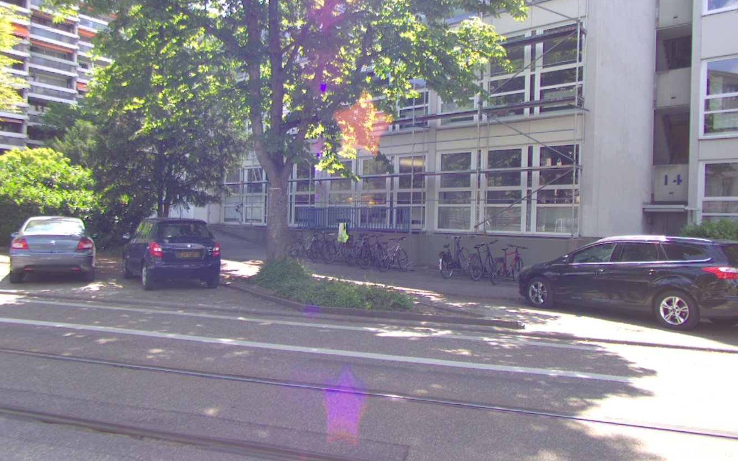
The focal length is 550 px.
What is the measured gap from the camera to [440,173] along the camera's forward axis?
2066 cm

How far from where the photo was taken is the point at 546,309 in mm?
10973

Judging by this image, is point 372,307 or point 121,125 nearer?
point 372,307

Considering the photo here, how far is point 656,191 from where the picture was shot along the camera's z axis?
933 inches

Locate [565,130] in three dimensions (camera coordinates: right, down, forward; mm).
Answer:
(6119, -3019, 17919)

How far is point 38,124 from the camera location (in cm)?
4775

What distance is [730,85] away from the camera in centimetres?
2373

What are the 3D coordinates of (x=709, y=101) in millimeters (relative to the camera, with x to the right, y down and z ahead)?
(12728, -4699, 22008)

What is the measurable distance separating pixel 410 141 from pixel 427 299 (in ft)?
36.2

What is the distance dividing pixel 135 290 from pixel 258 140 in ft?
13.2

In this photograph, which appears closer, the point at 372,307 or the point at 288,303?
the point at 372,307

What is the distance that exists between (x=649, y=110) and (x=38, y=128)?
1902 inches

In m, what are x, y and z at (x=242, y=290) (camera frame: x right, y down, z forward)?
(-2.64, 1.21, 11.19)

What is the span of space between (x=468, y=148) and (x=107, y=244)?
13257 millimetres

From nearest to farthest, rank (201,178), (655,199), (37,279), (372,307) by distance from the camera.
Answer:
(372,307), (37,279), (201,178), (655,199)

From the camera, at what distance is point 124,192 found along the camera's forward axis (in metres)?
17.3

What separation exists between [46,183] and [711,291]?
23.8m

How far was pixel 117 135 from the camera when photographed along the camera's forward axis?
15711mm

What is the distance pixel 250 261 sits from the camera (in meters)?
18.1

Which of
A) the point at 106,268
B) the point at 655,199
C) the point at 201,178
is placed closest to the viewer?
the point at 106,268

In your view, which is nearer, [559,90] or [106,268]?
[106,268]

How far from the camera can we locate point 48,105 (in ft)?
150

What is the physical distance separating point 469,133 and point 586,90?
3.97 meters
